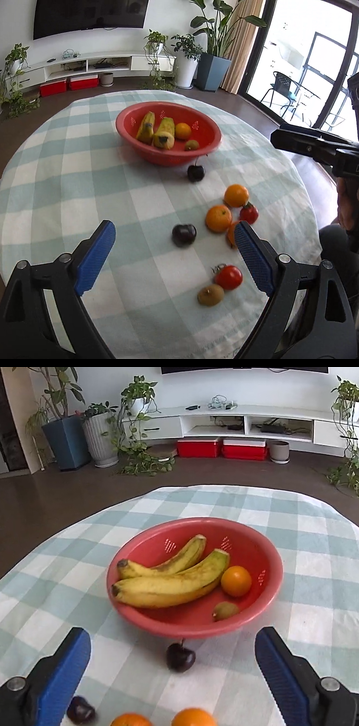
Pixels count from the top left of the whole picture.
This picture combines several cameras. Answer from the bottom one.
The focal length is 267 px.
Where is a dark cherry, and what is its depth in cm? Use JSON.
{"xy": [181, 657], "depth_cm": 24.2}
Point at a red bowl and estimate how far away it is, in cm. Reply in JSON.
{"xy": [275, 572], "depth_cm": 26.5}
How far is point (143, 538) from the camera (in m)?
0.348
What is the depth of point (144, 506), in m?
0.533
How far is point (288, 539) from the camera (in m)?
0.392
